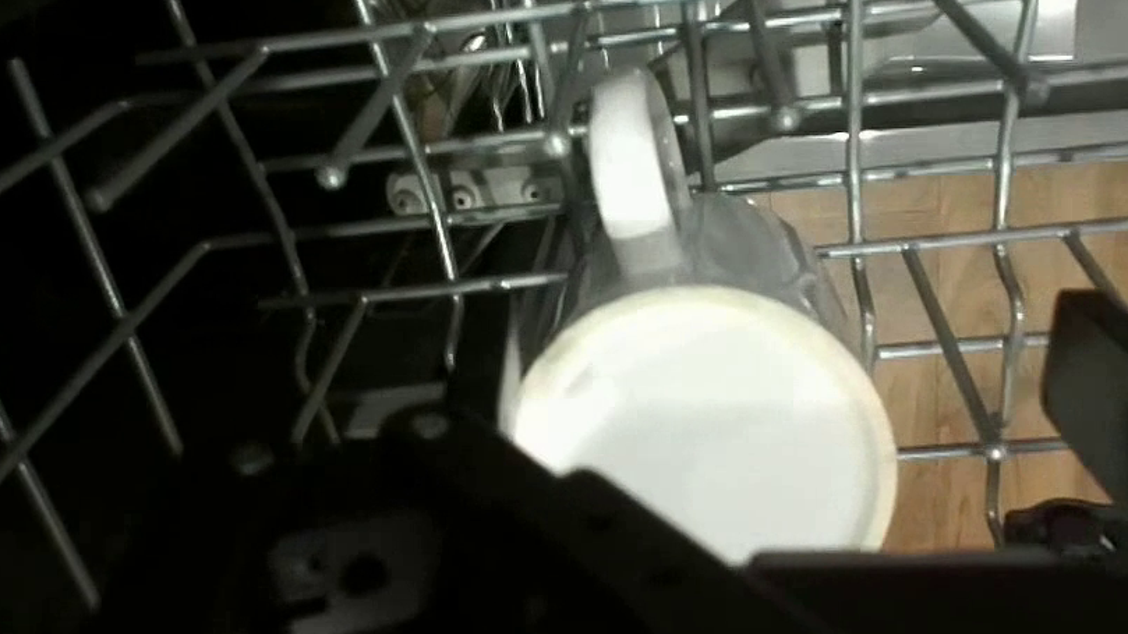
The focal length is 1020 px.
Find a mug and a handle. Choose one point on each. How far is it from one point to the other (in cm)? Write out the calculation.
Mug: pixel (695, 393), depth ~ 19.9 cm
Handle: pixel (632, 142), depth ~ 20.9 cm
Difference across the image ~ 5.1 cm
Depth difference = 20.9 - 19.9 = 1.0 cm
Straight-line distance = sqrt(difference across the image**2 + depth difference**2) = sqrt(5.1**2 + 1.0**2) = 5.2 cm
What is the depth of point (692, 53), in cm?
25.9
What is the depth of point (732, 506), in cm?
20.4
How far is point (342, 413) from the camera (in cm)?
32.7
